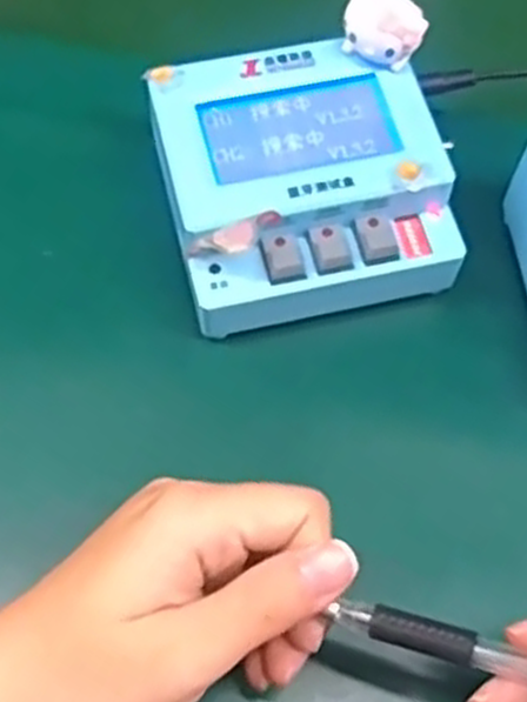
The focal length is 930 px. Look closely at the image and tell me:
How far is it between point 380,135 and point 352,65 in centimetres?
3.3

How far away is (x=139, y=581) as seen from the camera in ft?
0.812

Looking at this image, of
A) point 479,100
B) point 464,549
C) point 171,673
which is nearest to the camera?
point 171,673

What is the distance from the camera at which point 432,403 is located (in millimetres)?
355

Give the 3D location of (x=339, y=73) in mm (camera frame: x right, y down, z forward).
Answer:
(29, -107, 360)

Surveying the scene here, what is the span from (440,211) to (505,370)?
66 mm

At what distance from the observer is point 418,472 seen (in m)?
0.349

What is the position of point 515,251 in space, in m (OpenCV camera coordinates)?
(0.100, -0.039, 0.369)

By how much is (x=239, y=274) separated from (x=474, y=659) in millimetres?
158

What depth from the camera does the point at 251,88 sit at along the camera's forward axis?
35.7 centimetres

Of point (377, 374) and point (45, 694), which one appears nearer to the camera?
point (45, 694)

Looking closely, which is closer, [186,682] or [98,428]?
[186,682]

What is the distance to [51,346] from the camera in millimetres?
356

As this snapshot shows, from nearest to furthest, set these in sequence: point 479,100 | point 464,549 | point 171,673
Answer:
point 171,673, point 464,549, point 479,100

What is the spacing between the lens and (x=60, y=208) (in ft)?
1.236

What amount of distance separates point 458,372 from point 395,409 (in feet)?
0.093

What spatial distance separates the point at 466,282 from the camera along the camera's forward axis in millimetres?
365

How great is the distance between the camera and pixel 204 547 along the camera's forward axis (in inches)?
9.99

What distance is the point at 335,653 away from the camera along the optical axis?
0.301 m

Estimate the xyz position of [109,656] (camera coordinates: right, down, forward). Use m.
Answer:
(-0.041, 0.081, 0.244)

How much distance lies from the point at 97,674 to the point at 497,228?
0.237 m

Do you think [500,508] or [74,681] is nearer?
[74,681]

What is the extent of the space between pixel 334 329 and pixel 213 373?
51 millimetres
